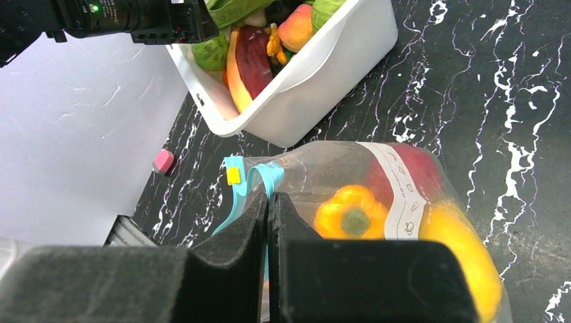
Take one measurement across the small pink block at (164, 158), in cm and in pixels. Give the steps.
Real size ≈ 5.5 cm
Edges: (158, 172), (169, 151)
Size in pixels = √((169 - 158)² + (172 - 151)²) = 24 px
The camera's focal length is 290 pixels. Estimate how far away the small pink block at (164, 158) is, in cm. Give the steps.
Depth = focal length · real size / size in pixels = 290 · 5.5 / 24 = 66.5 cm
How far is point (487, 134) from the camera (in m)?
0.341
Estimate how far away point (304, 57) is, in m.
0.354
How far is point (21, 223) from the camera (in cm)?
59.7
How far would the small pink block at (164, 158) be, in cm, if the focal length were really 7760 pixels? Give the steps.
Depth = focal length · real size / size in pixels = 7760 · 5.5 / 24 = 1778.3 cm
